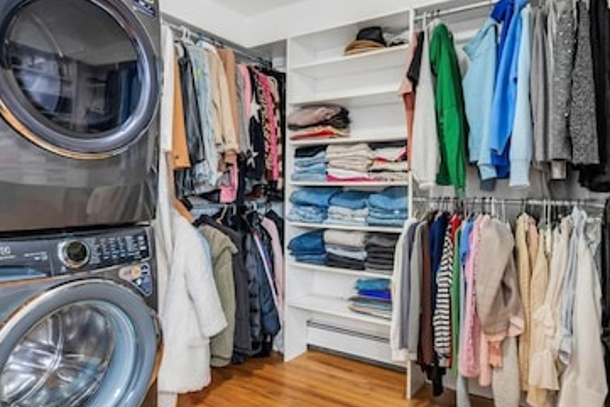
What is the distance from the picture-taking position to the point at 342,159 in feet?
7.96

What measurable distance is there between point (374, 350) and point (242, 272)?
0.96 metres

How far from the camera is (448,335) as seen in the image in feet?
5.92

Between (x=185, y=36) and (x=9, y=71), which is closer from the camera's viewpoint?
(x=9, y=71)

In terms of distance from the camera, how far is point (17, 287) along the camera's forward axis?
3.77ft

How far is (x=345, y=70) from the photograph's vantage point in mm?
2572

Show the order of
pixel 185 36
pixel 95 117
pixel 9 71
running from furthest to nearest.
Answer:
pixel 185 36 > pixel 95 117 > pixel 9 71

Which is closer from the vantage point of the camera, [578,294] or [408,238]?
[578,294]

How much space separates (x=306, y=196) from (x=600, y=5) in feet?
5.56

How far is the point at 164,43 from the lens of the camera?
2085 mm

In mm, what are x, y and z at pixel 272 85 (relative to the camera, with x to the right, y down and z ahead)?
(-192, -750, 2656)

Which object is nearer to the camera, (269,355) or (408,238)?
(408,238)

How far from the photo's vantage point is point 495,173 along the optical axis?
70.2 inches

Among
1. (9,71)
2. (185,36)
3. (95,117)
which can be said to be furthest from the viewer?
(185,36)

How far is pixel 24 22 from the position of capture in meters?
1.19

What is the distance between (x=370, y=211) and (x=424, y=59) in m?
0.86

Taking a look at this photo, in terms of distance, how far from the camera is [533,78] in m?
1.66

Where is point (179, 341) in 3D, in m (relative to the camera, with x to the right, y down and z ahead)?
(-0.57, 0.64, 2.01)

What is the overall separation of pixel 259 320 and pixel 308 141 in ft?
3.59

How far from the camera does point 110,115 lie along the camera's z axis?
1.40 metres

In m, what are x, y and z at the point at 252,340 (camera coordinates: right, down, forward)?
(-0.29, 0.78, 2.43)

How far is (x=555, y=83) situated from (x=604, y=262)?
2.33 ft

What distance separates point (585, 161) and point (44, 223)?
1.80 meters
